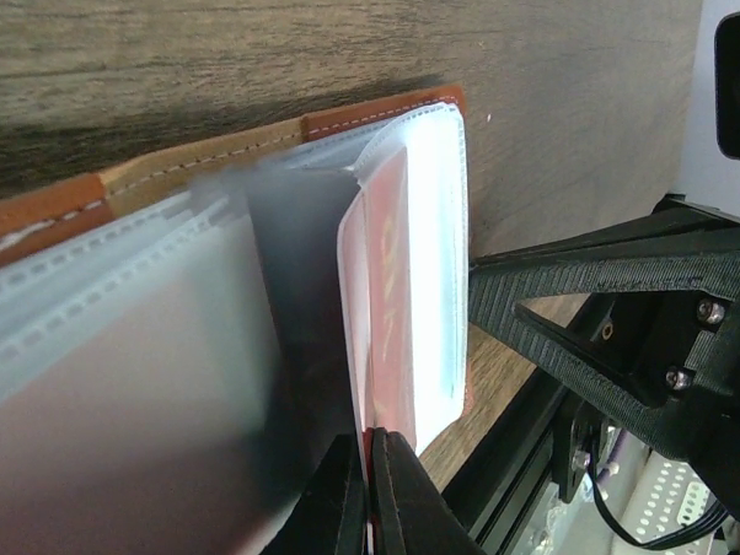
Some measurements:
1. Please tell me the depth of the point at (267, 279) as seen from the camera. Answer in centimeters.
Approximately 8.7 centimeters
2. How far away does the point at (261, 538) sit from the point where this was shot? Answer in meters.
Approximately 0.095 meters
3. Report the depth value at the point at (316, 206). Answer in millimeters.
Approximately 92 millimeters
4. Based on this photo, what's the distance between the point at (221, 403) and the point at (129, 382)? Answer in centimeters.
Approximately 1.8 centimeters
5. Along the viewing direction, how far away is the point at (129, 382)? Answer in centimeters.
Approximately 6.8 centimeters
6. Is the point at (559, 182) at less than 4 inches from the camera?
No
